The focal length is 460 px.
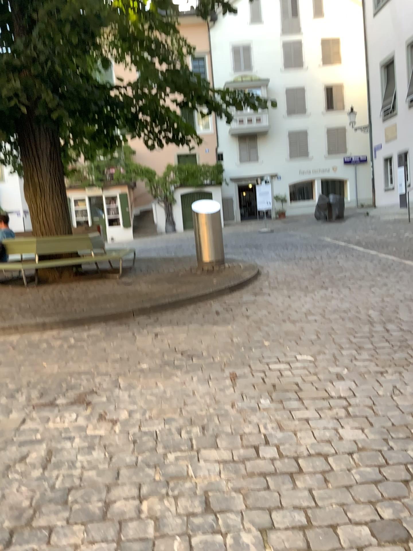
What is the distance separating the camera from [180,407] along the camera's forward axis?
9.13 feet

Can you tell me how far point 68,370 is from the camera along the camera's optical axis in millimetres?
3410

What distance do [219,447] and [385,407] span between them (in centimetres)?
106

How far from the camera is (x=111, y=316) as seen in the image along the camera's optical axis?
4730 mm

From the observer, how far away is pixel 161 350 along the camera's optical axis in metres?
3.76

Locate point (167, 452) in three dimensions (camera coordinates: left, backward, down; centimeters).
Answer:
(19, -231, 92)

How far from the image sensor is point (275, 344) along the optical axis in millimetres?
3809

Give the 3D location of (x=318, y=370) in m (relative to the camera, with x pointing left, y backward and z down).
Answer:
(-0.80, -3.26, 0.72)

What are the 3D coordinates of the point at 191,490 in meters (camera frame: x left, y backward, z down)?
(0.06, -2.03, 0.98)

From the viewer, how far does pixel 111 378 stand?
323 centimetres

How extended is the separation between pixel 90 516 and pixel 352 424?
145 centimetres

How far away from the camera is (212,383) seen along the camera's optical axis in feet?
10.2

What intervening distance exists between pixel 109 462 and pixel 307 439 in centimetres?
101

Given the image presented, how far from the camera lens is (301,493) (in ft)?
6.50

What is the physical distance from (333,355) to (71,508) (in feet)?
7.43

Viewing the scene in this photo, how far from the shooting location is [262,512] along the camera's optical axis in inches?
73.9

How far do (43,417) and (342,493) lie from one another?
1720 mm
